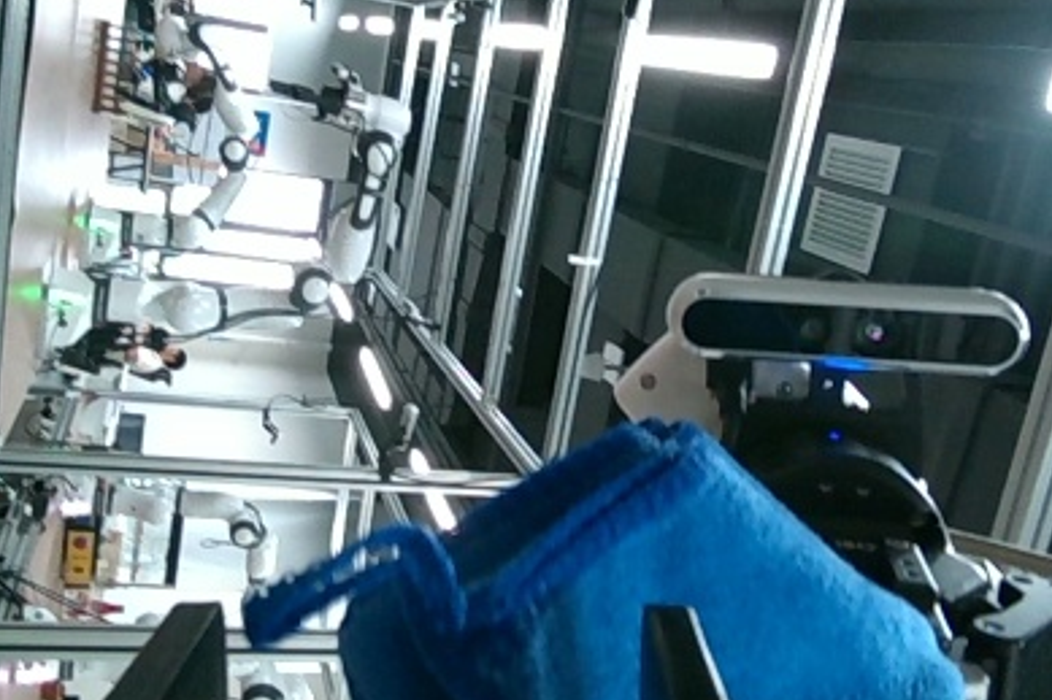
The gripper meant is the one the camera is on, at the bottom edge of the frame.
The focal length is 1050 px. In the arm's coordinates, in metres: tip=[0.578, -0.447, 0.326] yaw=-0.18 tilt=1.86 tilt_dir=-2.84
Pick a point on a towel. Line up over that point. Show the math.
Towel: pixel (804, 652)
Going straight down, the gripper lands at: (431, 691)
Offset right in the picture ~ -0.009 m (measured in the arm's xy plane; from this camera angle, the point appears right of the landing spot)
Offset up in the picture ~ -0.006 m (measured in the arm's xy plane; from this camera angle, the point appears above the landing spot)
Picture right, in the arm's axes = (cos(yaw), sin(yaw)) = (cos(-0.18), sin(-0.18)) = (0.984, -0.179)
Picture up, in the arm's axes = (-sin(yaw), cos(yaw)) = (0.179, 0.984)
Move = offset right * picture right + offset up * picture up = -0.009 * (0.984, -0.179) + (-0.006) * (0.179, 0.984) = (-0.010, -0.004) m
Target = tip + move = (0.578, -0.447) + (-0.010, -0.004) = (0.568, -0.451) m
Distance to move = sqrt((-0.010)**2 + (-0.004)**2) = 0.011 m
Lined up already (within 0.02 m)? 0.011 < 0.02, so yes
